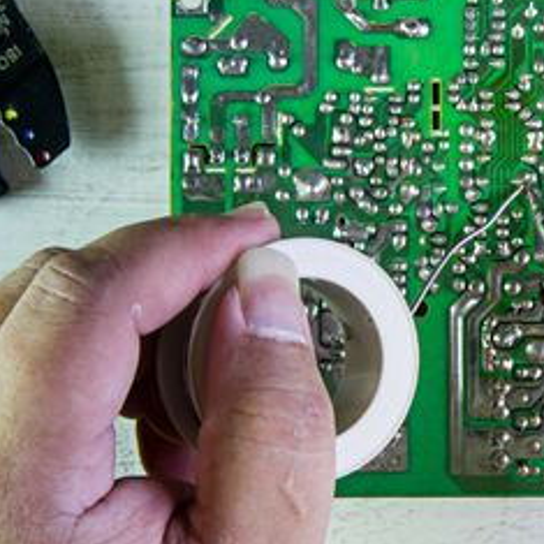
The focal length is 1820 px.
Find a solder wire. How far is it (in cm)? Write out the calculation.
Position in the image: (466, 244)
Edge pixels: (410, 309), (524, 181)
Apparent size = √((524 - 410)² + (309 - 181)²) = 171 px
Physical size ≈ 3.8 cm
Distance from the camera = focal length · physical size / apparent size = 1820 · 3.8 / 171 = 40.4 cm
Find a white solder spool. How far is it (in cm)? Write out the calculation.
Position in the image: (364, 350)
Edge pixels: (160, 359), (415, 346)
Apparent size = √((415 - 160)² + (359 - 346)²) = 255 px
Physical size ≈ 4.8 cm
Distance from the camera = focal length · physical size / apparent size = 1820 · 4.8 / 255 = 34.3 cm
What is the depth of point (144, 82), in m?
0.413
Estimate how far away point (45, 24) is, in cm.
41.4
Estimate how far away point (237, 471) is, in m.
0.308
